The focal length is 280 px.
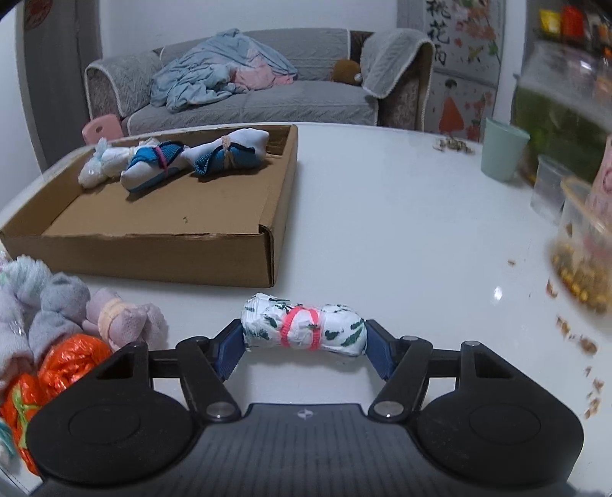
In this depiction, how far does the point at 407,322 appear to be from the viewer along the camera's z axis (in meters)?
0.172

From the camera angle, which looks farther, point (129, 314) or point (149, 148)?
point (149, 148)

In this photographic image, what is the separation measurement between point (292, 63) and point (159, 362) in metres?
1.727

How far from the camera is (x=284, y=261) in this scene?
216 mm

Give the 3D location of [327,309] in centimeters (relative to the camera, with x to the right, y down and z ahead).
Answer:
(1.1, 2.3, 13.4)

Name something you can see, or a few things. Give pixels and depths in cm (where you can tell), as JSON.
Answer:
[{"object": "pink band", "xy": [304, 329]}, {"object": "green cup", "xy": [503, 153], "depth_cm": 31.6}, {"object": "shallow cardboard box", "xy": [153, 252], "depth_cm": 17.4}]

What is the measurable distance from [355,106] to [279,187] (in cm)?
106.0

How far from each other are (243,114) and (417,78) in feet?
2.496

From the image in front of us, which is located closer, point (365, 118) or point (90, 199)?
point (90, 199)

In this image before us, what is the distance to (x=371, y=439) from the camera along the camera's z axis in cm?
4.7

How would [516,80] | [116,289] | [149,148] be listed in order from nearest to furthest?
[116,289] < [149,148] < [516,80]

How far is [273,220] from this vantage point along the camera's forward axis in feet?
0.555

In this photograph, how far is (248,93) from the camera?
116.0cm

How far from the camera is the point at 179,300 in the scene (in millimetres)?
186

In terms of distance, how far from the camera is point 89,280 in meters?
0.196

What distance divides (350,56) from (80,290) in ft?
5.627

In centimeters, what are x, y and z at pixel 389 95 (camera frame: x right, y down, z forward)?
(35.8, -69.8, 100.6)

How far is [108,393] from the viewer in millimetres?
53
